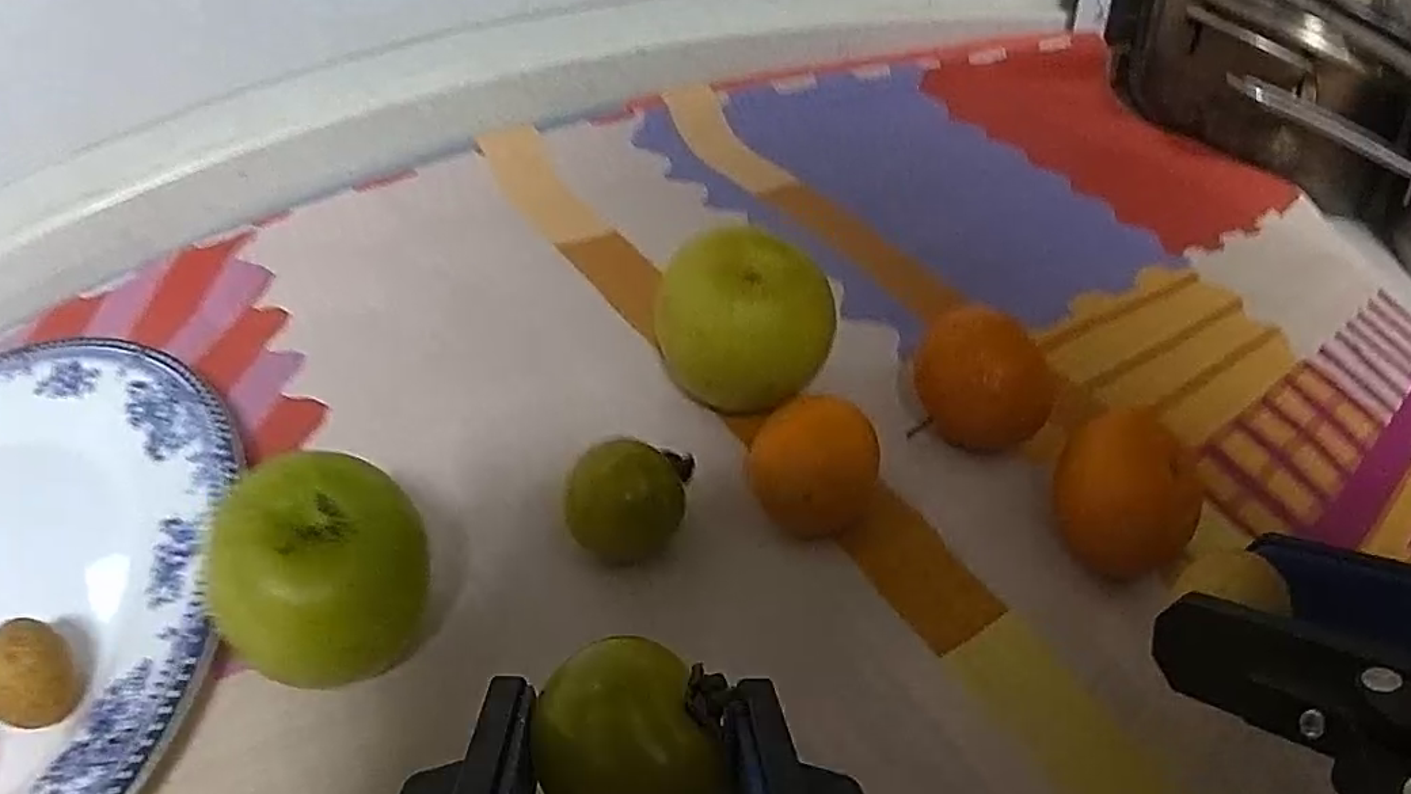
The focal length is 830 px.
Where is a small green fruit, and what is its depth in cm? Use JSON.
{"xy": [623, 497], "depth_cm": 18.5}
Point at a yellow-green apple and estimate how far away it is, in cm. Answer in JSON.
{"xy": [744, 316], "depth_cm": 20.0}
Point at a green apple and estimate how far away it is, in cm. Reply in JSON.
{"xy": [315, 568], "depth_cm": 14.7}
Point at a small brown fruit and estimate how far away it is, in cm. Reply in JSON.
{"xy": [23, 672], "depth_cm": 15.0}
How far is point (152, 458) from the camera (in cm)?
21.2
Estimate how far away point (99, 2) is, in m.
0.217
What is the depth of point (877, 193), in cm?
32.0
